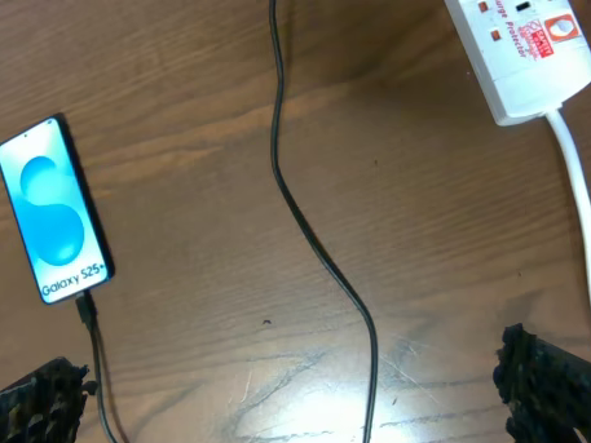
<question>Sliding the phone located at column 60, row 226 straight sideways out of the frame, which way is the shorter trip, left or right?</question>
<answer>left</answer>
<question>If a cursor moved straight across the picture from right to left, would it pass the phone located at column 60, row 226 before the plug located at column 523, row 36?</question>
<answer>no</answer>
